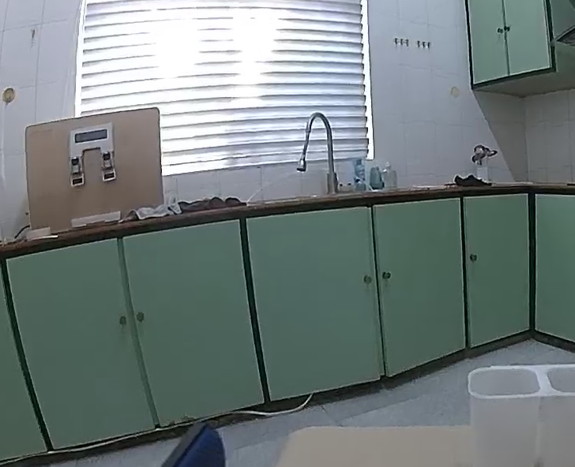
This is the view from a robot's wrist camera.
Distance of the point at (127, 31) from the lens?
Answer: 79.6 inches
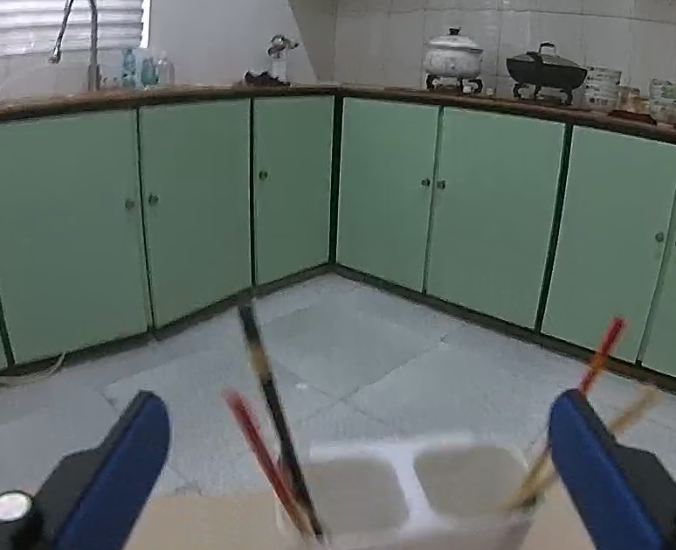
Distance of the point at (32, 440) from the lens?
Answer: 45.4 inches
